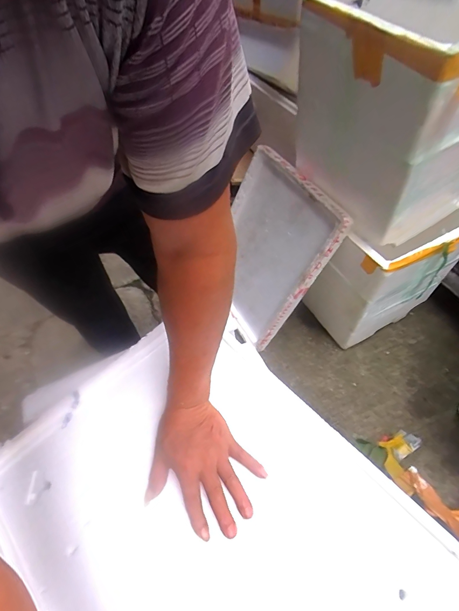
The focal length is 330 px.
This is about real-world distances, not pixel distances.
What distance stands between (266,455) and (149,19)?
0.502 metres

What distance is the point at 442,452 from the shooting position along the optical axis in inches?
41.00

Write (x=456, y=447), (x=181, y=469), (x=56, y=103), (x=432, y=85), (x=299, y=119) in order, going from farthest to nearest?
(x=456, y=447)
(x=299, y=119)
(x=432, y=85)
(x=181, y=469)
(x=56, y=103)

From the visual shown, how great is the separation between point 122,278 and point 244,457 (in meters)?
1.166

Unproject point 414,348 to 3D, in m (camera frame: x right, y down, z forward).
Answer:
(0.682, 0.160, 1.237)

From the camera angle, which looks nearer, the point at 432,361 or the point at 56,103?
the point at 56,103

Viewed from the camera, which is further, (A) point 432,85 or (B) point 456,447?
(B) point 456,447

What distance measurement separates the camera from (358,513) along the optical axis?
0.430 meters

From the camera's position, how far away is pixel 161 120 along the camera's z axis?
23.1 centimetres

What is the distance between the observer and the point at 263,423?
0.517 metres

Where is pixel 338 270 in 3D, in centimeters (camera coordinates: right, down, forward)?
(34.3, -11.1, 105.1)

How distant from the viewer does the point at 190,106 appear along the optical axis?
23.0cm

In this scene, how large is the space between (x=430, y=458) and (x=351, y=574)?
2.576 ft

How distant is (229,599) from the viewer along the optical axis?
1.367 feet

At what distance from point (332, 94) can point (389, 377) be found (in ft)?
2.964

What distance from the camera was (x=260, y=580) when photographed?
1.397 ft

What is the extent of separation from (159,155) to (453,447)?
48.96 inches

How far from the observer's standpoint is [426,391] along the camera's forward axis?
3.752ft

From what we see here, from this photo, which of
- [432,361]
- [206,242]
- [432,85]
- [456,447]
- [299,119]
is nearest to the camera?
[206,242]

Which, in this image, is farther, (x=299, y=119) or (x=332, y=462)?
(x=299, y=119)

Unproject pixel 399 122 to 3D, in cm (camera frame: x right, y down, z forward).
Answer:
(32.7, -35.3, 64.5)

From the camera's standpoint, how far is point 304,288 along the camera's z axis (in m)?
1.045

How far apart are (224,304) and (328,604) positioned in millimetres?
377
